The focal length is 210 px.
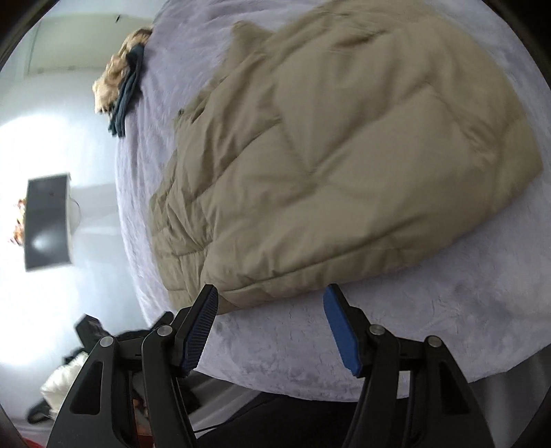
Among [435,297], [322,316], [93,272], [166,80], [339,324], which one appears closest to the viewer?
[339,324]

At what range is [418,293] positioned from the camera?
6.06 inches

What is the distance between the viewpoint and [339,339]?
0.08m

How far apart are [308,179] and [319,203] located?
0.02 meters

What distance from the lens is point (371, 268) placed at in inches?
5.77

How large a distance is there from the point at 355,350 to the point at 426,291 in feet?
0.45

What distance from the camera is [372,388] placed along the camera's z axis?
0.04m

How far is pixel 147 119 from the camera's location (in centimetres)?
51.5

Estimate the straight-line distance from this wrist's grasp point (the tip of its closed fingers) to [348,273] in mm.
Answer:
67

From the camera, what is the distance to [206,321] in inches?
3.80

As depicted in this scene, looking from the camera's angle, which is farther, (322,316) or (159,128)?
(159,128)

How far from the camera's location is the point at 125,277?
1329mm

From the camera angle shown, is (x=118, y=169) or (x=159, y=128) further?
(x=118, y=169)

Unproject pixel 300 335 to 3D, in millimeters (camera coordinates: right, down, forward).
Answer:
(37, 123, 238)

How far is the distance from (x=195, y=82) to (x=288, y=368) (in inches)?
21.63

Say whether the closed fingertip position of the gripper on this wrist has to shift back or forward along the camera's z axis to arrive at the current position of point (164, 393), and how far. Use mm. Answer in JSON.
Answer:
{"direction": "back", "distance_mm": 87}

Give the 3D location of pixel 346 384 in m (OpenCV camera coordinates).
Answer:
(0.096, 0.188, 0.206)

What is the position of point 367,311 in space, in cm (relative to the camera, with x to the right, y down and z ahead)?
(9.7, 7.6, 18.6)

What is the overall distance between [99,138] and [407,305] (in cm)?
237.8

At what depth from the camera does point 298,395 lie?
0.26 m

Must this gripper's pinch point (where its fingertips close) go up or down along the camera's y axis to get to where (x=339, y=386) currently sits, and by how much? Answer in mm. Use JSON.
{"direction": "down", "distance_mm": 159}

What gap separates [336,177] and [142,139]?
651 mm

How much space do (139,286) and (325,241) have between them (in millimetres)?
787

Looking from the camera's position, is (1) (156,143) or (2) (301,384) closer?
(2) (301,384)

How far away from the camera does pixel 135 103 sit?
0.62 m

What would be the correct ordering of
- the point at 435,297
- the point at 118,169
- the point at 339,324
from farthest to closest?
the point at 118,169, the point at 435,297, the point at 339,324

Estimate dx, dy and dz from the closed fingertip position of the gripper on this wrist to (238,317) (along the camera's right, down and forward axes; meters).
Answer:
(-0.051, 0.091, 0.181)
